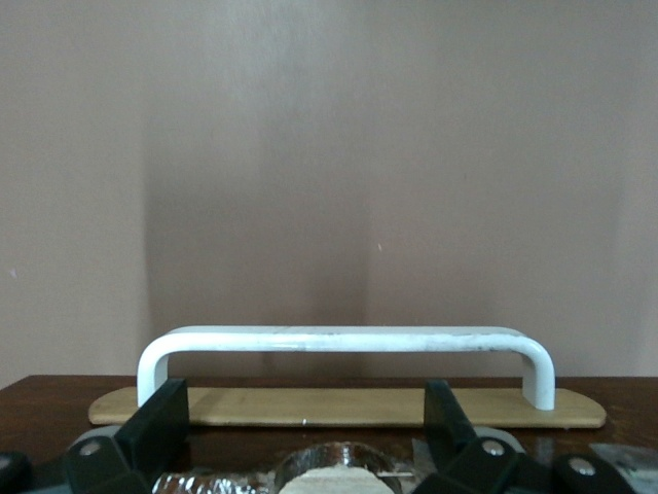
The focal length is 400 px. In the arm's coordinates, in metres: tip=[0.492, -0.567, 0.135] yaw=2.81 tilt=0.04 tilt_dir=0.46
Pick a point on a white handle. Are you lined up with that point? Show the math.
White handle: at (344, 340)
Where the gripper would land: (307, 402)
Error right in the picture ≈ 0.016 m
Error up in the picture ≈ 0.025 m
Picture right, in the arm's axes = (cos(yaw), sin(yaw)) = (cos(2.81), sin(2.81)) = (-0.946, 0.326)
Picture up, in the arm's axes = (-sin(yaw), cos(yaw)) = (-0.326, -0.946)
Move = error right * picture right + error up * picture up = 0.016 * (-0.946, 0.326) + 0.025 * (-0.326, -0.946) = (-0.023, -0.018) m
Goal = tip + move = (0.492, -0.567) + (-0.023, -0.018) = (0.469, -0.585) m
Length of the move = sqrt((-0.023)^2 + (-0.018)^2) = 0.029 m
Lined up (within 0.02 m)? 0.029 >= 0.02, so no
